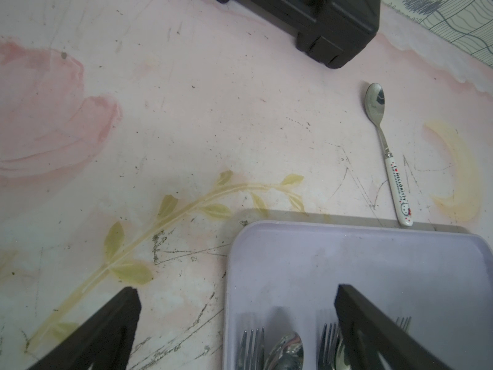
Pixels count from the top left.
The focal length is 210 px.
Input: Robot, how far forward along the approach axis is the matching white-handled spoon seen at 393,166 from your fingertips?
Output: 181 mm
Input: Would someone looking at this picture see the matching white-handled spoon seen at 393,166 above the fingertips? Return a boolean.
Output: true
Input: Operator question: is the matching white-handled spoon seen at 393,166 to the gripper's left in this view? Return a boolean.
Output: false
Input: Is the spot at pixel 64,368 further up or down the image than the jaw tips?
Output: down
